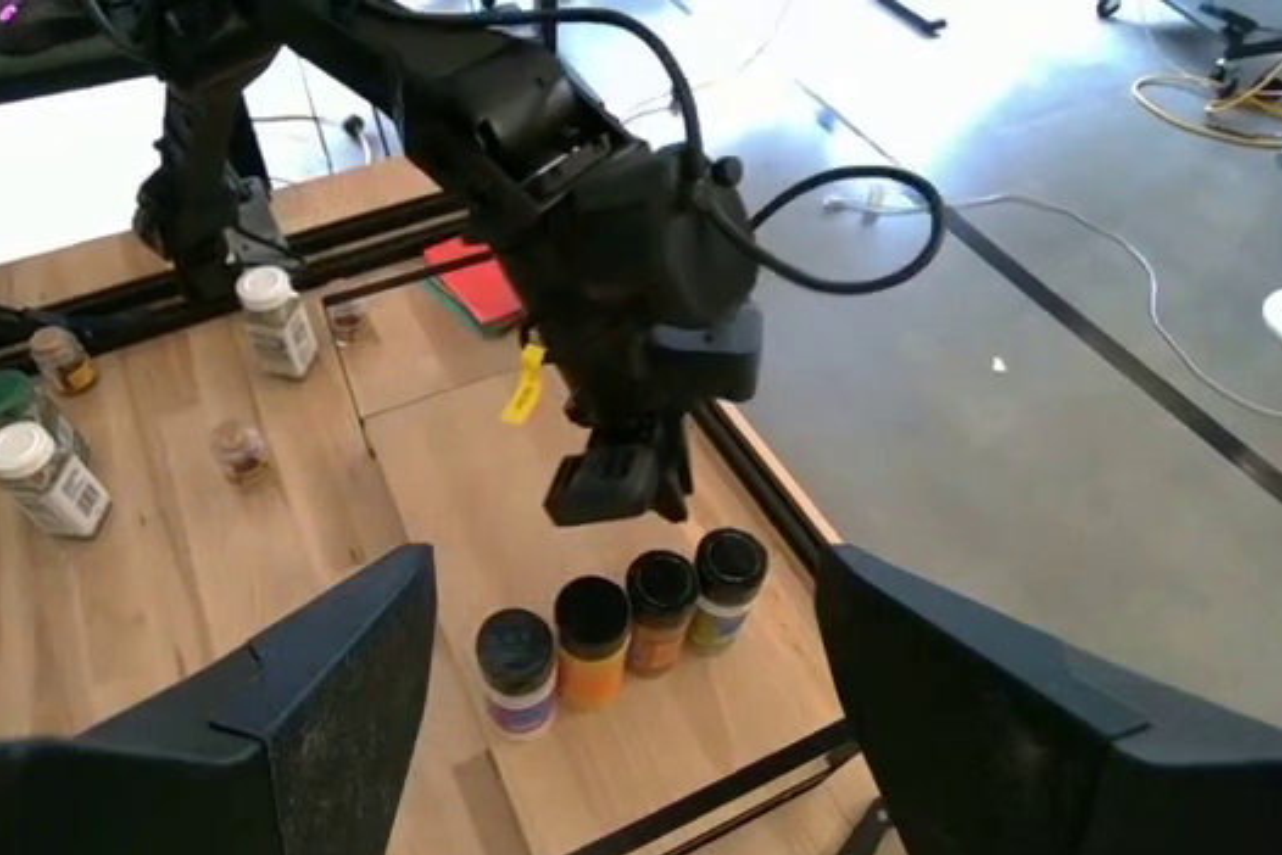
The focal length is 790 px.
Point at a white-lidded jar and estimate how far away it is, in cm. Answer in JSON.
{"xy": [45, 476], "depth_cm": 59.0}
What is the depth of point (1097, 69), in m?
2.694
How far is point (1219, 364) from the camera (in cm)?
186.3
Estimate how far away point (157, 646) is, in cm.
60.1
